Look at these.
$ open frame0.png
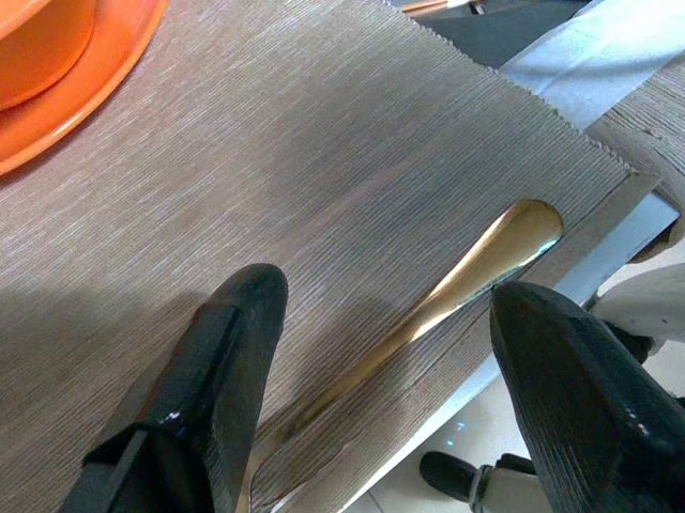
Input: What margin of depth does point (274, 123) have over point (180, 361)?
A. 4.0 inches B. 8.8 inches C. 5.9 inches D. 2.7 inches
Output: A
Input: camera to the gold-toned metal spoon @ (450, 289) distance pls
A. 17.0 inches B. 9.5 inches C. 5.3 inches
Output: C
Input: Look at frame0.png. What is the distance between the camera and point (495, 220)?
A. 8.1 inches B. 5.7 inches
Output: B
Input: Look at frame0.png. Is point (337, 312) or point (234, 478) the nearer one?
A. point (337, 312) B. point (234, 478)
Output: B
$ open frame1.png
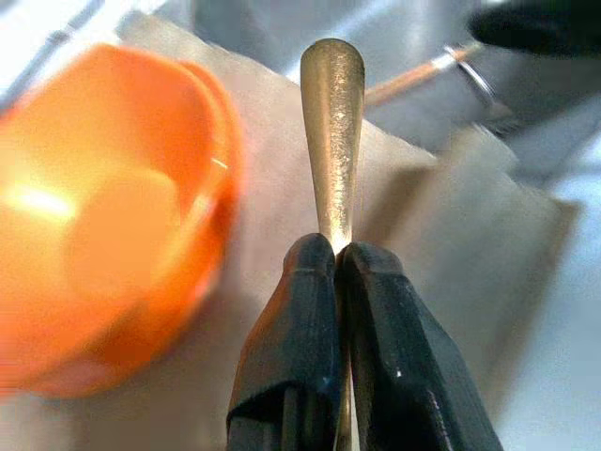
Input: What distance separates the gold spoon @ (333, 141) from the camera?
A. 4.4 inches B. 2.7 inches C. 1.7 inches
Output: A
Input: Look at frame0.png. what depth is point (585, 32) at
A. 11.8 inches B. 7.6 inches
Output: B
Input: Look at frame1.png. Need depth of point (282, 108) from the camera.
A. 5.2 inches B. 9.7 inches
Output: B
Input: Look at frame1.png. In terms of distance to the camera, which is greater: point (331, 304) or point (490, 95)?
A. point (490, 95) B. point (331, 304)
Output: A
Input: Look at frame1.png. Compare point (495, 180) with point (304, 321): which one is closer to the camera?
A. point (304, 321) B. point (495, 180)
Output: A
